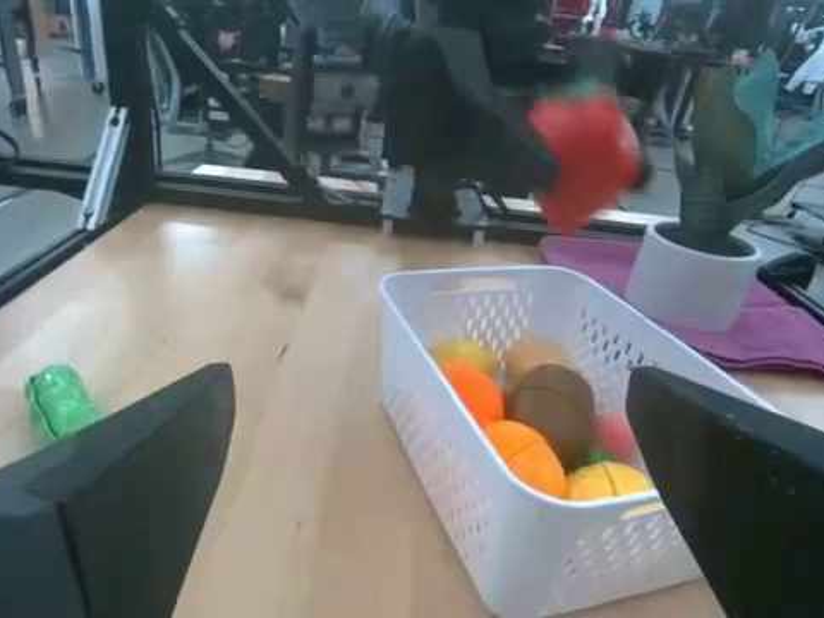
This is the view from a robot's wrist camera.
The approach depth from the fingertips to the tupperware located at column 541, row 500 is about 0.07m.
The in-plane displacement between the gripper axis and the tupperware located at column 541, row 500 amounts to 0.05m to the right and 0.09m down.
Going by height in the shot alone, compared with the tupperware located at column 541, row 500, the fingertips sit higher.
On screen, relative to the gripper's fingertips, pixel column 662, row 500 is lower.
